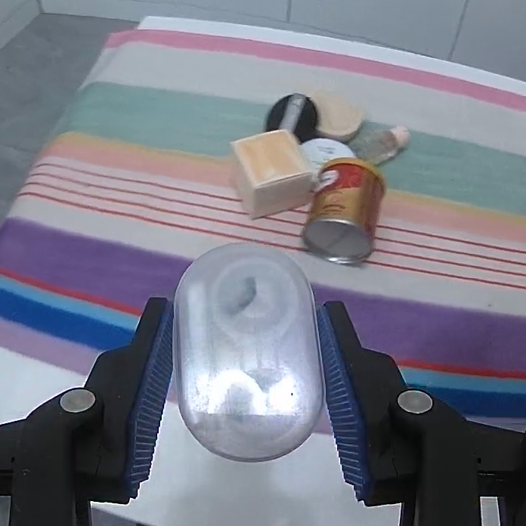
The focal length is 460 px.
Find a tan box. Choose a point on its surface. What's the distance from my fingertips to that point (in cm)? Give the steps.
Where the fingertips would meet: pixel (240, 317), depth ≈ 13.1 cm
Tan box: pixel (272, 174), depth ≈ 35.2 cm
Ahead = object depth − fingertip depth = 35.2 − 13.1 = 22.1 cm
Right of the fingertips ≈ 2.4 cm
Down from the fingertips ≈ -5.1 cm
Distance = √(ahead² + right² + down²) = √(22.1² + 2.4² + (-5.1)²) = 22.8 cm
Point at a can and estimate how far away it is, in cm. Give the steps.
Location: (339, 229)
Edges: (333, 260), (356, 159)
Apparent size = √((356 − 333)² + (260 − 159)²) = 104 px
Real size ≈ 8.0 cm
Depth = focal length × real size / apparent size = 460 × 8.0 / 104 = 35.4 cm
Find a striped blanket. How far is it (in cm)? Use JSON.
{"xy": [478, 287], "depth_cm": 34.0}
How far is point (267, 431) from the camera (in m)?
0.11
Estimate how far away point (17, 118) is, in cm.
112.4
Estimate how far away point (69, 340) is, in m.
0.31
